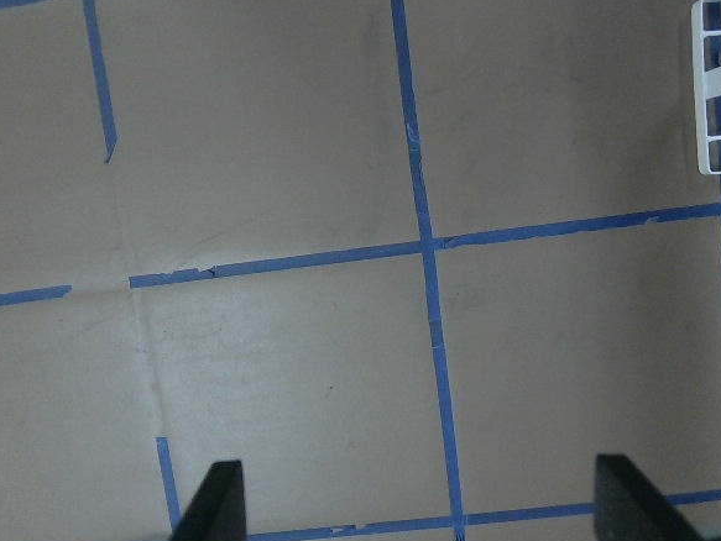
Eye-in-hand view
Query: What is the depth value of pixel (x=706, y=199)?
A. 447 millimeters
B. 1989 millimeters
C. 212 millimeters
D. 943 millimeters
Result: A.
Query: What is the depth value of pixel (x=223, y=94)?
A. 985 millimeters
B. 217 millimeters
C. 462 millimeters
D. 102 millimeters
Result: C.
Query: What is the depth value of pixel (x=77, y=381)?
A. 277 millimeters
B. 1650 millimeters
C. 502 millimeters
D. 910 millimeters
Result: C.
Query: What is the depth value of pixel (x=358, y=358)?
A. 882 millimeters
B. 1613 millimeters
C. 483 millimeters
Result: C.
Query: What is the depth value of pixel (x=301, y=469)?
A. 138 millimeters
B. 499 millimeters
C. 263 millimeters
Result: B.
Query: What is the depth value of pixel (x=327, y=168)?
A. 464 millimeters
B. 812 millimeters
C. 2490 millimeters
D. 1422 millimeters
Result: A.
